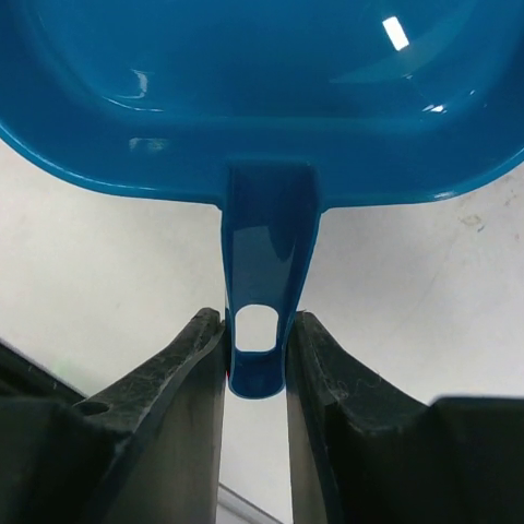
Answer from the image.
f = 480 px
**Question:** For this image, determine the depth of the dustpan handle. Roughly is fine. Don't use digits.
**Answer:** Eleven centimetres

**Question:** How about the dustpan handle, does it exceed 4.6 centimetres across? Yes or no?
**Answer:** No

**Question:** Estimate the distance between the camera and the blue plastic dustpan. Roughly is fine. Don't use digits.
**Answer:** Eleven centimetres

